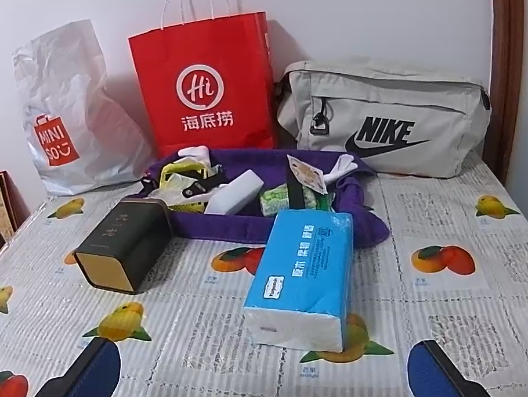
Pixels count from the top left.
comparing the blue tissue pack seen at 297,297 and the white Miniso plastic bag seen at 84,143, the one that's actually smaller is the blue tissue pack.
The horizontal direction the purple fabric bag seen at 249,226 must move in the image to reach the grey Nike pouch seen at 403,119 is right.
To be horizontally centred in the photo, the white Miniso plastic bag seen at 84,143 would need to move right.
